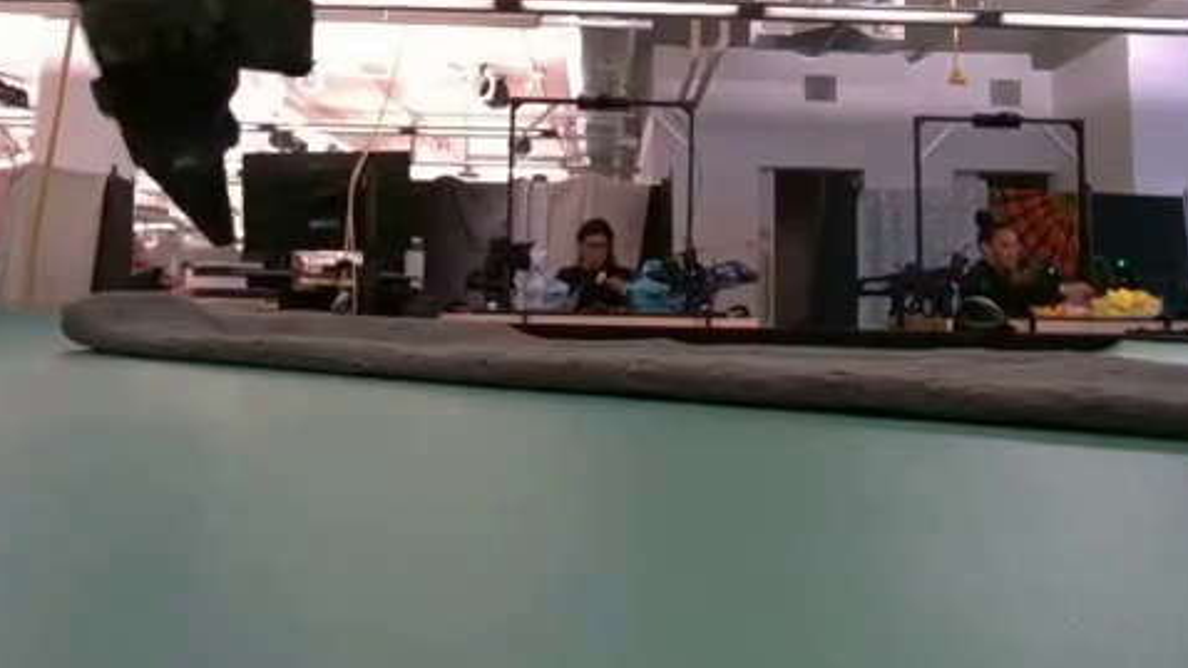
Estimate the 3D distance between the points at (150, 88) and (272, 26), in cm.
8.0
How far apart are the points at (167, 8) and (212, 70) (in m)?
0.046
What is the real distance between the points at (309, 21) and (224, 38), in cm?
7.5
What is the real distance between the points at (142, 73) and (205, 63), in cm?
2.7
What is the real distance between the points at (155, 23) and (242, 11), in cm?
8.9
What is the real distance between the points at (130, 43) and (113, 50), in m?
0.009
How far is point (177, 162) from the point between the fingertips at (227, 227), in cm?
4.5
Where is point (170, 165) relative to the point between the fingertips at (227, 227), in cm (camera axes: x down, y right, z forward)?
-3.1, -1.3, -3.1
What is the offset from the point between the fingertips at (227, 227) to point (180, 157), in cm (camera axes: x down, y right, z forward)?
-3.5, -1.0, -2.9
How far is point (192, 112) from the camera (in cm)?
41.3
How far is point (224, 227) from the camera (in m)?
0.448
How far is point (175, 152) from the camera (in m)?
0.405
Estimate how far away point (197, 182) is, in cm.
41.0
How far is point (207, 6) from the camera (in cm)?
36.6
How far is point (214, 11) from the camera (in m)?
0.367
